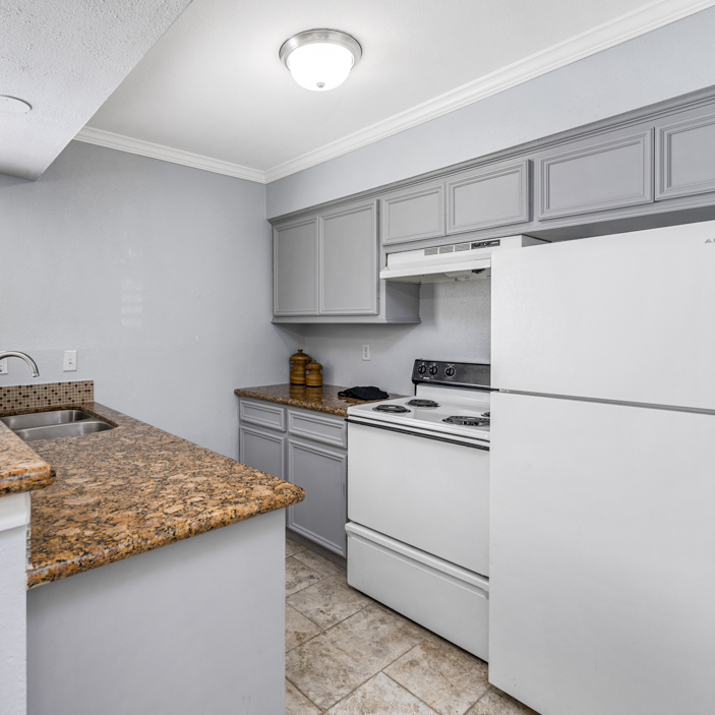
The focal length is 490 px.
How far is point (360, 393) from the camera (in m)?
2.97
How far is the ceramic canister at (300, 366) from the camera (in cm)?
360.2
